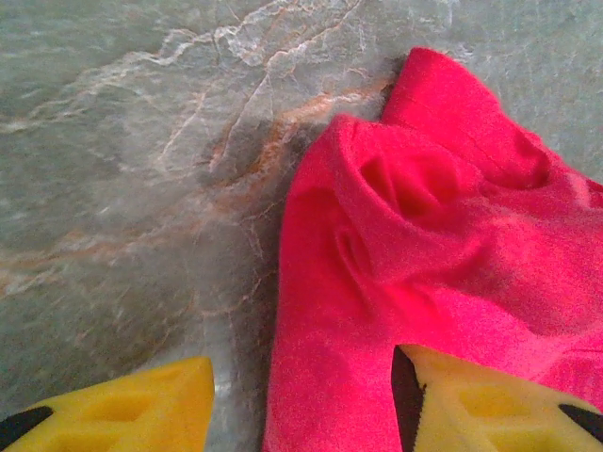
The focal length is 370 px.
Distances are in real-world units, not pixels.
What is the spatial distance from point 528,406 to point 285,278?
0.064 meters

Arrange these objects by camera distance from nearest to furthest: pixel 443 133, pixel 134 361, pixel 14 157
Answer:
pixel 14 157 < pixel 134 361 < pixel 443 133

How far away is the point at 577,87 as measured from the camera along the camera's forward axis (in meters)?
0.191

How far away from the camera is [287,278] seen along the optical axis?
10.7 cm

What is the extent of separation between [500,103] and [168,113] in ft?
0.461

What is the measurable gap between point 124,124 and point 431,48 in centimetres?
10.6

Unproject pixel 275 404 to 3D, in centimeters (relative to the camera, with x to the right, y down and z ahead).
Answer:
(-0.6, 5.4, 11.1)

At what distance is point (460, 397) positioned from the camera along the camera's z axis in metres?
0.068

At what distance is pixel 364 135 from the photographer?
0.325 feet

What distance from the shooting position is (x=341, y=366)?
111mm

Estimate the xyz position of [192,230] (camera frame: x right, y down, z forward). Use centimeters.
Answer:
(-2.8, 0.1, 9.8)

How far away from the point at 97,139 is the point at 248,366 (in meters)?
0.078

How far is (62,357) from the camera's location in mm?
87

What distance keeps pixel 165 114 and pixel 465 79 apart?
9.6 cm

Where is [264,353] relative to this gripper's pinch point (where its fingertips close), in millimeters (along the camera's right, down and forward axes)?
(-12, 6, 26)

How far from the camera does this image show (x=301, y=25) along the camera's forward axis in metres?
0.103

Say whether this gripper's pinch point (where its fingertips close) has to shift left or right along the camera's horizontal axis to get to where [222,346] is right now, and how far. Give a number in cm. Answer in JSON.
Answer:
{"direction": "left", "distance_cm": 2.3}

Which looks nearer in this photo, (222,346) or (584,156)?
(222,346)

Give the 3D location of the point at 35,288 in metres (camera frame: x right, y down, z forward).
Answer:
(-0.058, 0.014, 0.082)

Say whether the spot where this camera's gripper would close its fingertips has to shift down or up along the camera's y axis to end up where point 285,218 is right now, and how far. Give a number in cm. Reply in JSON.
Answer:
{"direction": "up", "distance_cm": 3.7}

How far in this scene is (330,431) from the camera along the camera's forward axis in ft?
0.369

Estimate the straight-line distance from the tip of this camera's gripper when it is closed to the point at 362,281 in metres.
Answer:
0.030

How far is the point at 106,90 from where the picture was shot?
81 millimetres

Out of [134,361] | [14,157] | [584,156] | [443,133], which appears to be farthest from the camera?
[584,156]

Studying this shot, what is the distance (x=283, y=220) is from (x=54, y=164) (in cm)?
5.6

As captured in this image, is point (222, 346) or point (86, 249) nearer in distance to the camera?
point (86, 249)
